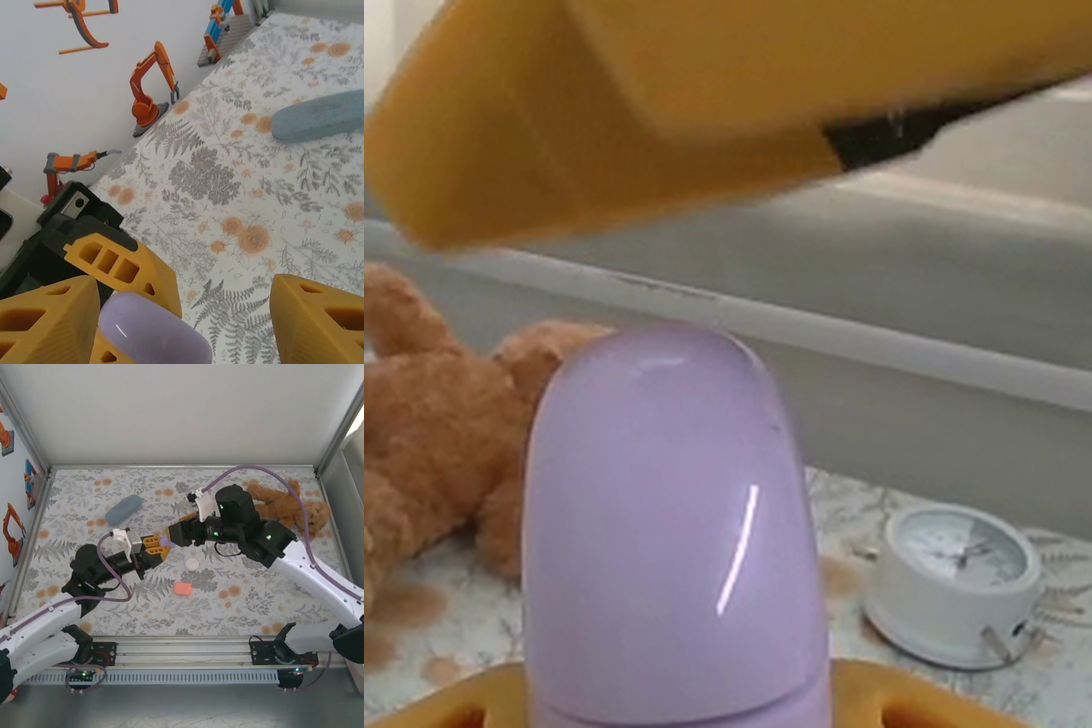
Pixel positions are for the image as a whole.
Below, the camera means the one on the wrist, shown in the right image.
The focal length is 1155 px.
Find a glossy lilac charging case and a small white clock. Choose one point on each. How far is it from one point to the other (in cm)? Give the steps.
Glossy lilac charging case: at (672, 653), depth ≈ 6.8 cm
Small white clock: at (947, 580), depth ≈ 55.6 cm
Difference across the image ≈ 17.8 cm
Depth difference = 55.6 - 6.8 = 48.8 cm
Total distance = √(difference across the image² + depth difference²) = √(17.8² + 48.8²) = 51.9 cm
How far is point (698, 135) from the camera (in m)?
0.078
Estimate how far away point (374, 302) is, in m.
0.653
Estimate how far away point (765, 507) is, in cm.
7.5
